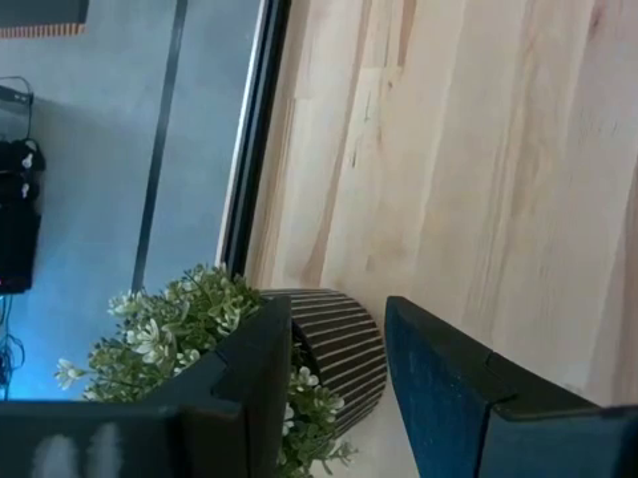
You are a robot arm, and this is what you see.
How far left/right must the TCP travel to sit in line with the potted plant? Tell me briefly.

For the potted plant: 81 millimetres to the left.

Does the robot need to move its hand up or down, as its camera sees things, to point at the potted plant? Tell me briefly.

Needs to go down.

How far must you still advance to be level with the potted plant? Answer in a sentence.

That'd be 111 millimetres.

